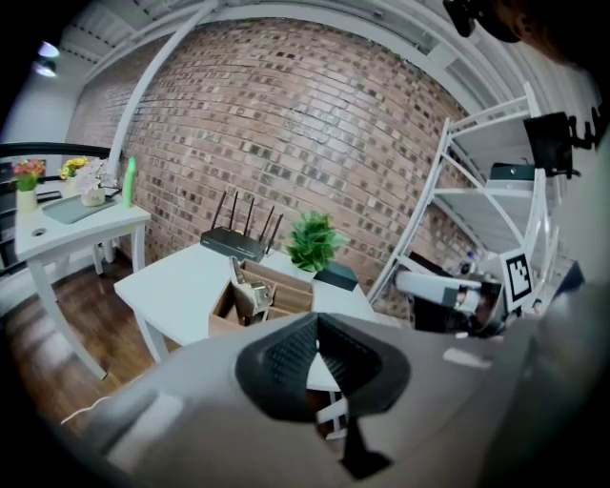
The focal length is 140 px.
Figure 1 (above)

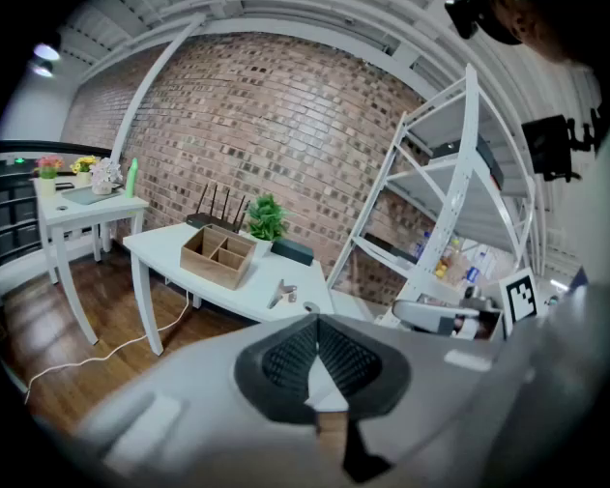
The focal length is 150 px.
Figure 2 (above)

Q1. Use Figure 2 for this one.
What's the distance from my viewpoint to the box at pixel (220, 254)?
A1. 41.5 cm

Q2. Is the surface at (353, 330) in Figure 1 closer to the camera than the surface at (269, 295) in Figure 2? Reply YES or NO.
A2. YES

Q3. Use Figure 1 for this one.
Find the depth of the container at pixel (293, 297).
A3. 32.2 cm

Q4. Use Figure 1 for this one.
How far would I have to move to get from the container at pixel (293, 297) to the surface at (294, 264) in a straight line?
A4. 15.9 cm

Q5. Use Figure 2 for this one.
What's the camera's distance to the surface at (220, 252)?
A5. 41.3 cm

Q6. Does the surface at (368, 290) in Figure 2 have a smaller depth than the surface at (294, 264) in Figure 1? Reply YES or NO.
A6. NO

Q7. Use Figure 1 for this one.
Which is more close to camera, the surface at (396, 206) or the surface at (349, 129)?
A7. the surface at (349, 129)

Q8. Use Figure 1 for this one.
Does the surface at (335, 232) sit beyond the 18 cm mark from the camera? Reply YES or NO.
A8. YES

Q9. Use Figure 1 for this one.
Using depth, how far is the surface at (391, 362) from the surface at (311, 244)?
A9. 40.8 cm

